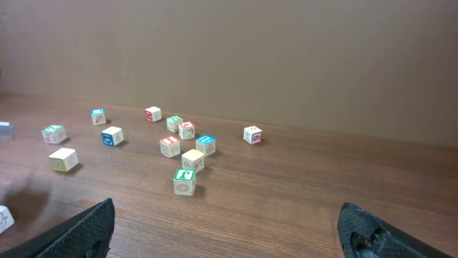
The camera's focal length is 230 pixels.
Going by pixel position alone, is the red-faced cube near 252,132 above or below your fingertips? above
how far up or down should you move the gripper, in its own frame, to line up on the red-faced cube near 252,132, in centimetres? 15 centimetres down
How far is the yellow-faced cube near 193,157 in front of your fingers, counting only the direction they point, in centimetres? 28 centimetres
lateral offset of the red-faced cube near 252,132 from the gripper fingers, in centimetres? 5 centimetres right
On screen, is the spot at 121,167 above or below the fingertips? above
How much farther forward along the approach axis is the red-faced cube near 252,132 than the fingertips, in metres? 0.40 metres
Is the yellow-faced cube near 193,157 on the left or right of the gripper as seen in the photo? left
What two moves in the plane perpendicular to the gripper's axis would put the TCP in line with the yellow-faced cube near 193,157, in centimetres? 6 centimetres left, 15 centimetres down
